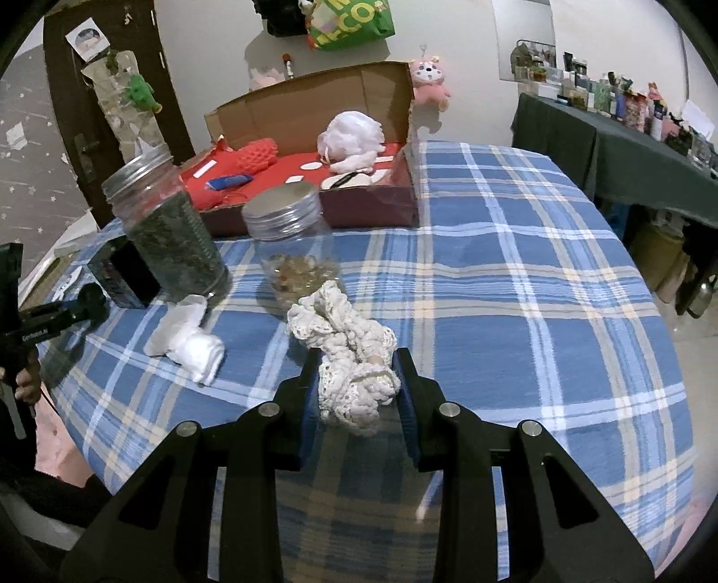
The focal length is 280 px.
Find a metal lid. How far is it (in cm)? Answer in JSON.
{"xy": [282, 211], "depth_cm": 12.0}
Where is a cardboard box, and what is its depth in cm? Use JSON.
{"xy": [290, 112], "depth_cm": 39.3}
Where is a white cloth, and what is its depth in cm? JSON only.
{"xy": [357, 379], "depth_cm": 10.2}
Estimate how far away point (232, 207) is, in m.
0.227
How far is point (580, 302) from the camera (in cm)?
13.6
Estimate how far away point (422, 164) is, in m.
0.328
